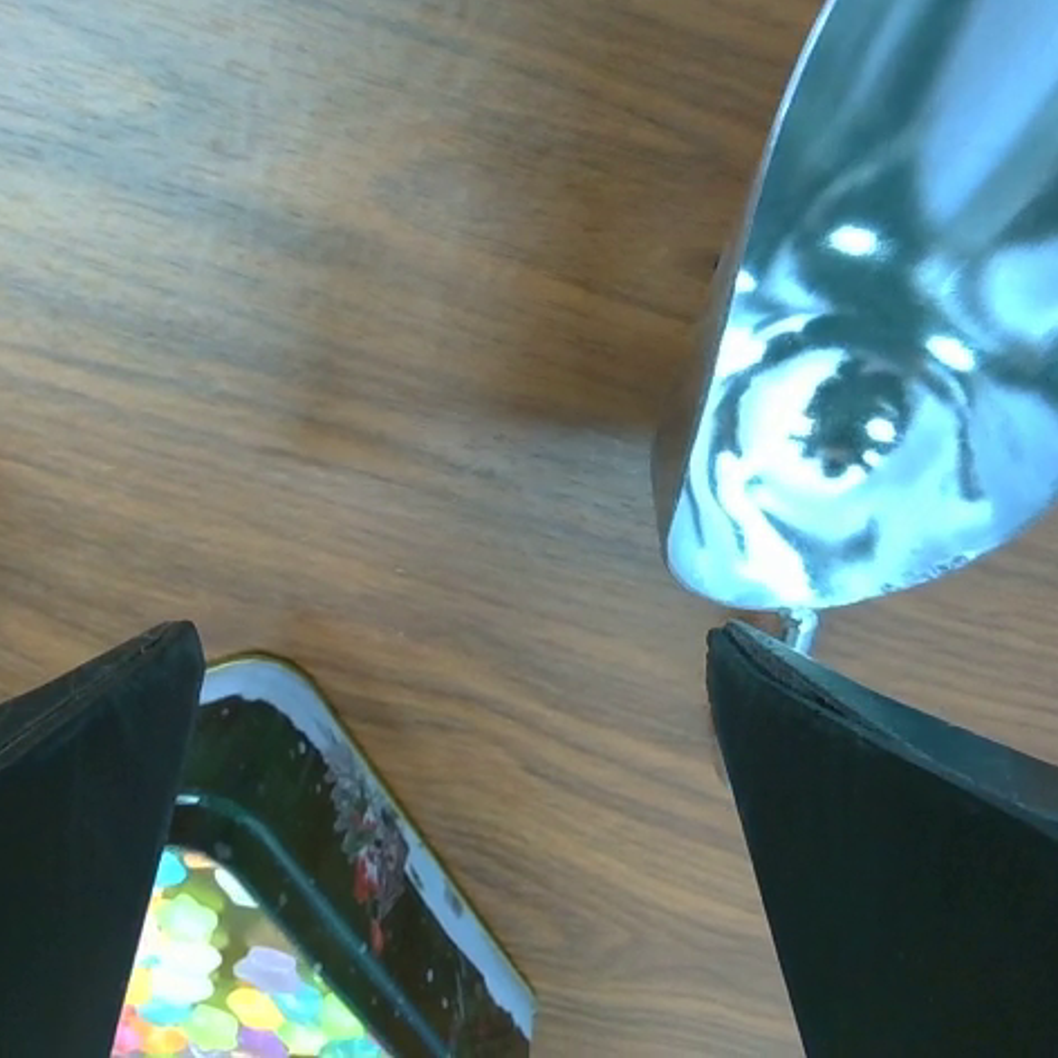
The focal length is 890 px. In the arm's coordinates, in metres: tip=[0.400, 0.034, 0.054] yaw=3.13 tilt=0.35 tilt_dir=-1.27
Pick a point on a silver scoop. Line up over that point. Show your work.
Silver scoop: pixel (933, 319)
Going straight down, the gripper lands at: (473, 516)
Offset right in the image ≈ 0.062 m
Offset up in the image ≈ 0.060 m
Image right, in the arm's axes = (cos(yaw), sin(yaw)) = (cos(3.13), sin(3.13)) = (-1.000, 0.012)
Image up, in the arm's axes = (-sin(yaw), cos(yaw)) = (-0.012, -1.000)
Move = offset right × image right + offset up × image up = 0.062 × (-1.000, 0.012) + 0.060 × (-0.012, -1.000) = (-0.063, -0.059) m
New position = tip + move = (0.400, 0.034) + (-0.063, -0.059) = (0.337, -0.025) m
Distance to move = √((-0.063)² + (-0.059)²) = 0.086 m
Already lined up (within 0.02 m)? 0.086 ≥ 0.02, so no
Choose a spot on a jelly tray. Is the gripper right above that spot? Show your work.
Jelly tray: pixel (240, 969)
Going straight down, the gripper lands at: (473, 516)
Offset right in the image ≈ -0.073 m
Offset up in the image ≈ -0.176 m
Image right, in the arm's axes = (cos(yaw), sin(yaw)) = (cos(3.13), sin(3.13)) = (-1.000, 0.012)
Image up, in the arm's axes = (-sin(yaw), cos(yaw)) = (-0.012, -1.000)
Move = offset right × image right + offset up × image up = -0.073 × (-1.000, 0.012) + (-0.176) × (-0.012, -1.000) = (0.075, 0.175) m
New position = tip + move = (0.400, 0.034) + (0.075, 0.175) = (0.475, 0.209) m
Distance to move = √(0.075² + 0.175²) = 0.190 m
Lined up (within 0.02 m)? 0.190 ≥ 0.02, so no
